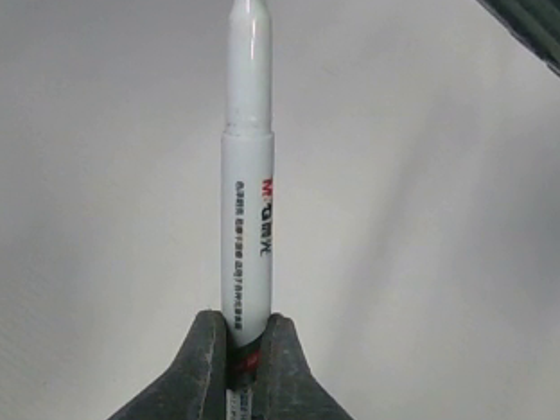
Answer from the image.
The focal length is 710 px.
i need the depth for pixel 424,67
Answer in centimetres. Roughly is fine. 40
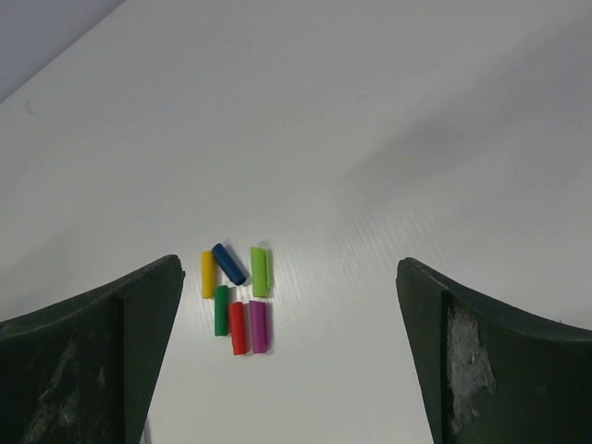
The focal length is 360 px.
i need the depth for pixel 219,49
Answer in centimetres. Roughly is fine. 40
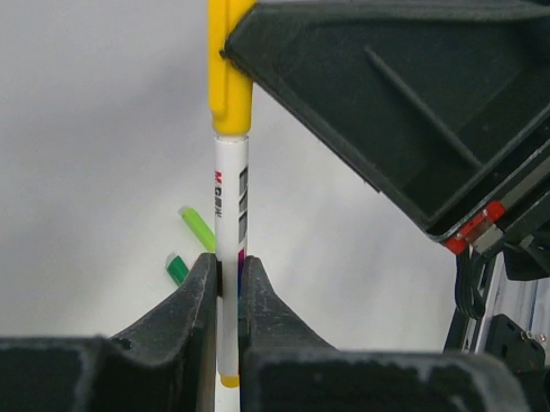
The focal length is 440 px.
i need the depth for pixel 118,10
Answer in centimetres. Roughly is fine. 46
